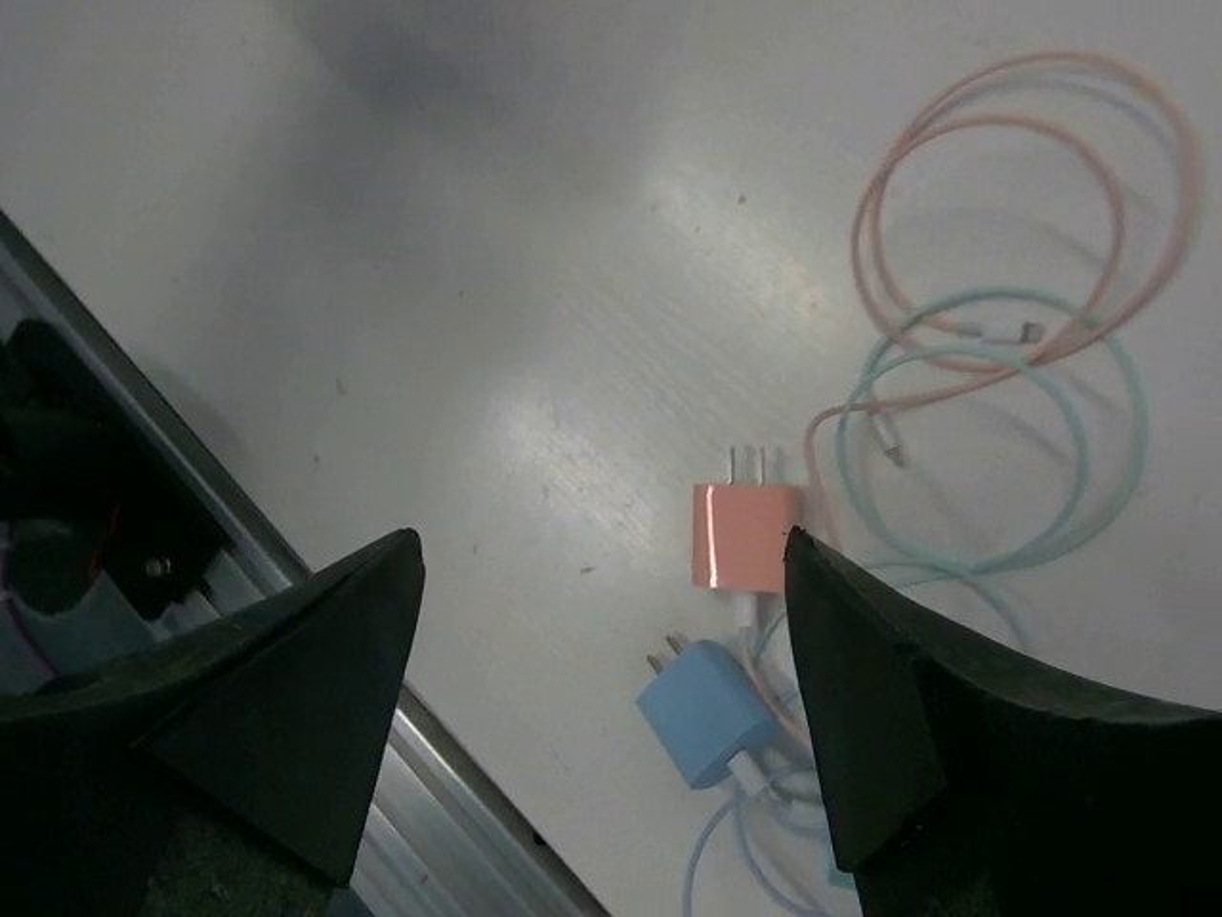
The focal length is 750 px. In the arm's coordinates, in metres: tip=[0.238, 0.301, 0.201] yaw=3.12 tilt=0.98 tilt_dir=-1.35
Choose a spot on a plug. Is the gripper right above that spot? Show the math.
Plug: at (707, 715)
Going straight down, the gripper lands at: (752, 524)
Error right in the picture ≈ -0.017 m
Error up in the picture ≈ -0.076 m
Picture right, in the arm's axes = (cos(yaw), sin(yaw)) = (cos(3.12), sin(3.12)) = (-1.000, 0.022)
Picture up, in the arm's axes = (-sin(yaw), cos(yaw)) = (-0.022, -1.000)
Move = error right * picture right + error up * picture up = -0.017 * (-1.000, 0.022) + (-0.076) * (-0.022, -1.000) = (0.019, 0.076) m
Goal = tip + move = (0.238, 0.301) + (0.019, 0.076) = (0.257, 0.377) m
Length of the move = sqrt(0.019^2 + 0.076^2) = 0.078 m
Lined up (within 0.02 m)? 0.078 >= 0.02, so no
